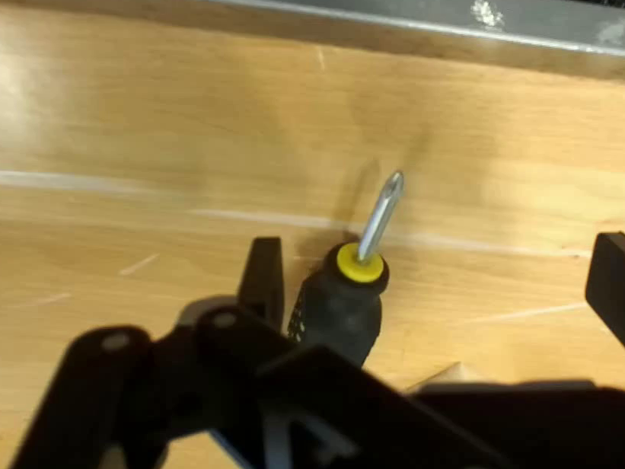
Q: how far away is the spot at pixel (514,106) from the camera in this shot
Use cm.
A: 19.4 cm
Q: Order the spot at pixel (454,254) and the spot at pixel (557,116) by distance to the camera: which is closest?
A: the spot at pixel (557,116)
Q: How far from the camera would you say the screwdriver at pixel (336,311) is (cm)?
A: 21.7 cm
